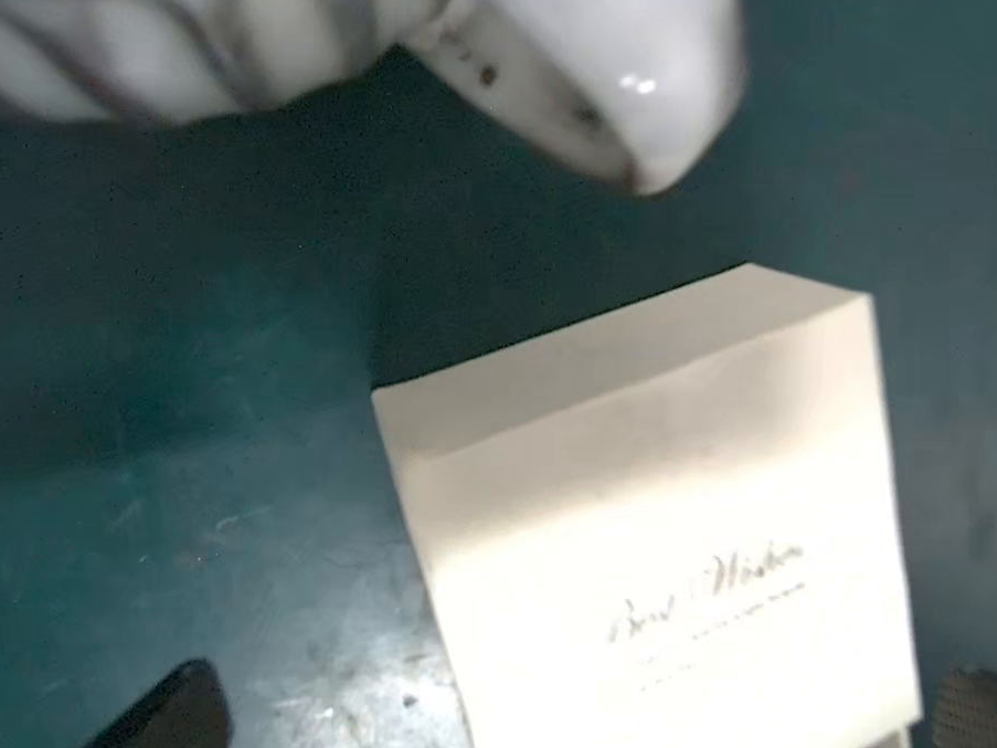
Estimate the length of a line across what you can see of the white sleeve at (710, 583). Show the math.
True size: about 7.5 cm
Edges: (450, 660), (898, 528)
Size in pixels = sqrt((898 - 450)^2 + (660 - 528)^2) = 467 px
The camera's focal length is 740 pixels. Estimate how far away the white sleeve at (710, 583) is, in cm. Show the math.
Distance from the camera = focal length * true size / size in pixels = 740 * 7.5 / 467 = 11.9 cm
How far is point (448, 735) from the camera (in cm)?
14.4
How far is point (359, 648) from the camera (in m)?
0.14
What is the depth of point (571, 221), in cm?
13.4
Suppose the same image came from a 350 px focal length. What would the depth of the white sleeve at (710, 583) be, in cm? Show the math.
Distance from the camera = focal length * true size / size in pixels = 350 * 7.5 / 467 = 5.6 cm
